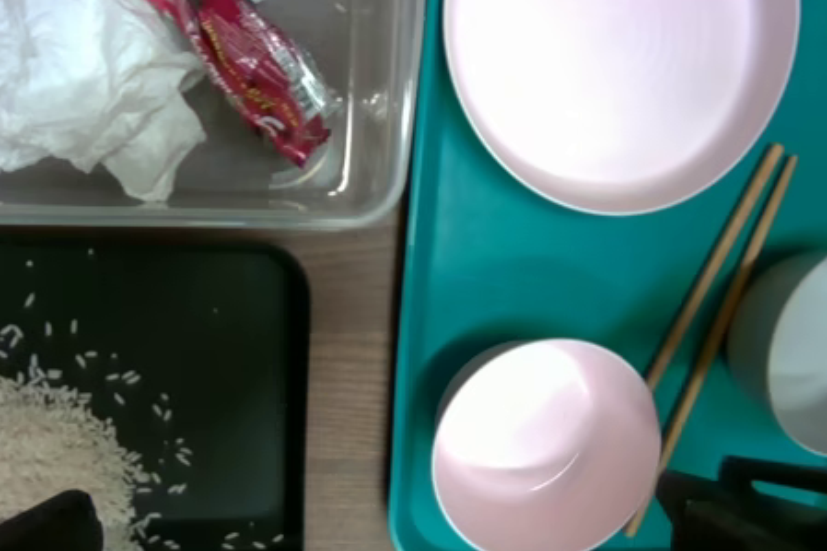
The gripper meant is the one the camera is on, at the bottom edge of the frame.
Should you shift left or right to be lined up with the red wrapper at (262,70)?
left

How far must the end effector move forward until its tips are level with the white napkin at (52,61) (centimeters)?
around 17.8 centimeters

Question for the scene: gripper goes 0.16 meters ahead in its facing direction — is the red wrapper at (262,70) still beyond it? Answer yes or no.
yes

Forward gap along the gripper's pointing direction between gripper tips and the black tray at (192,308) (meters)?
around 0.204 meters

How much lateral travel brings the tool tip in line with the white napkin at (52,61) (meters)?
left: 0.130 meters

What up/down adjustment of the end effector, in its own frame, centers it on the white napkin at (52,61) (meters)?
up: 0.059 meters

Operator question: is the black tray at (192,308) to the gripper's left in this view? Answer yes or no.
yes

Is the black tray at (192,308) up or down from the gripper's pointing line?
down

